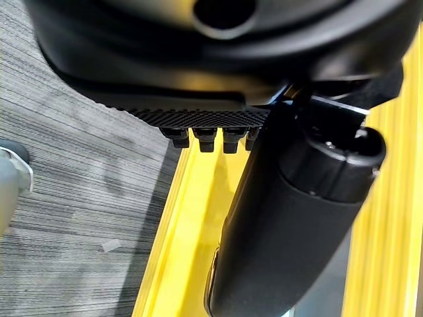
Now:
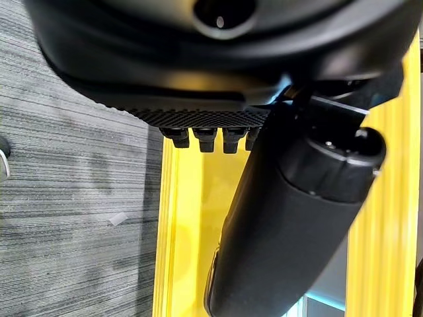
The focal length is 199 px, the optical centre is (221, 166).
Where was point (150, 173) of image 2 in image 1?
[154, 204]
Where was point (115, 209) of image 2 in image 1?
[111, 234]
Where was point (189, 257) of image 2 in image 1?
[170, 307]
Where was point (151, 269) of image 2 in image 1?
[130, 306]
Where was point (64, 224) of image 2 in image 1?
[56, 242]
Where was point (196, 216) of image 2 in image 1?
[188, 261]
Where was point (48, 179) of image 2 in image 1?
[55, 195]
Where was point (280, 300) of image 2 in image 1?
on the gripper
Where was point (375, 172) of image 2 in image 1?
on the gripper
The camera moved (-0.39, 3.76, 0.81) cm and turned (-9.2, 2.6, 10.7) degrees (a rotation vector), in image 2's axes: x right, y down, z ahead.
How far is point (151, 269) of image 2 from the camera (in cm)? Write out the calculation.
Same point in image 1: (130, 306)
Lens distortion: small
With the camera's turn undone = (130, 306) rotated by (9.2, -2.6, -10.7) degrees = (151, 278)
Disparity in y = 278 − 269 = 9 px, too small to triangulate
Estimated depth ≈ 63.8 cm
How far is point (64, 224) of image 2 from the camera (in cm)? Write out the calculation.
Same point in image 1: (56, 242)
Lens distortion: small
With the camera's turn undone = (56, 242) rotated by (9.2, -2.6, -10.7) degrees = (65, 238)
Disparity in y = 238 − 224 = 14 px
Pixels from centre = 238 − 166 = 72 px
Depth = (focal length × move down − pixels from centre × move ahead) ÷ disparity = (199 × 3.76 − 72 × 0.81) ÷ 14 = (748.24 − 58.32) ÷ 14 = 689.92 ÷ 14 = 49.3 cm
